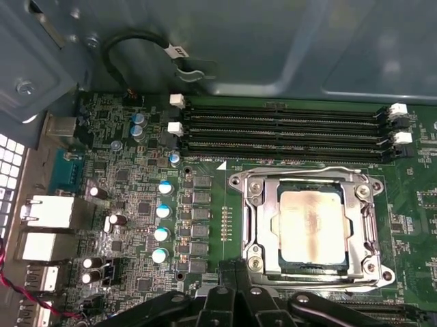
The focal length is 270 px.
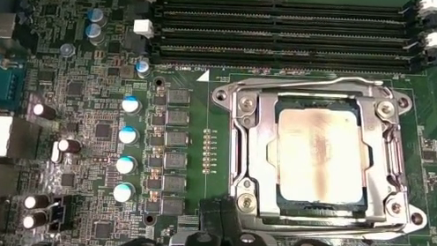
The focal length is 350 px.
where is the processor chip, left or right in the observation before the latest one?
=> Right.
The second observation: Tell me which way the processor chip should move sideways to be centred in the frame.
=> Left.
